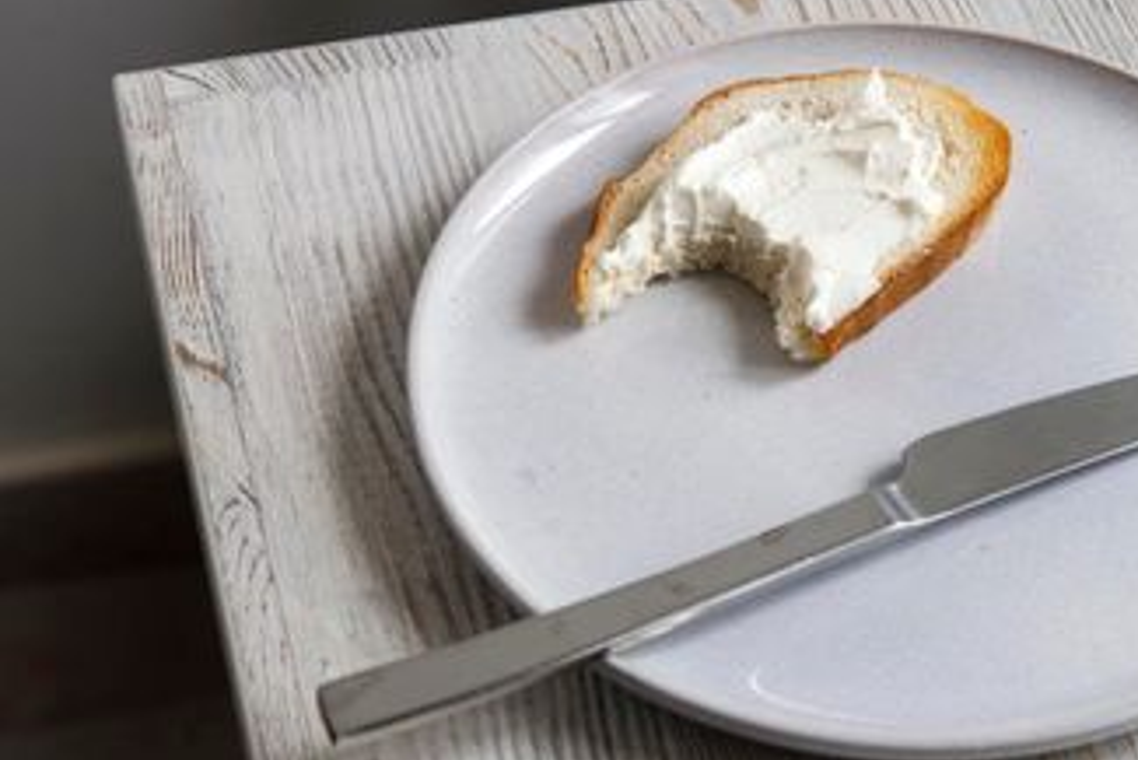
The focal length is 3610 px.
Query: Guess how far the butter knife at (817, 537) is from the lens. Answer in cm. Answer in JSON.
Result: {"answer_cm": 77.8}
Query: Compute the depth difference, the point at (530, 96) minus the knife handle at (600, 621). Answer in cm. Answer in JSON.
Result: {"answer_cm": 14.7}
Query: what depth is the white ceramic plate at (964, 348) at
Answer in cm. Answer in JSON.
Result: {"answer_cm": 83.7}
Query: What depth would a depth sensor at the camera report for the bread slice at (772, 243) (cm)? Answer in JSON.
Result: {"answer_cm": 83.0}
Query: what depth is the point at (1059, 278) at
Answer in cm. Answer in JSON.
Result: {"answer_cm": 85.3}
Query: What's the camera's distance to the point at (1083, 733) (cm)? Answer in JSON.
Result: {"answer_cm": 75.9}
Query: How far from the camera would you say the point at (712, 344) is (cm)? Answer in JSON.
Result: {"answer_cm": 82.9}
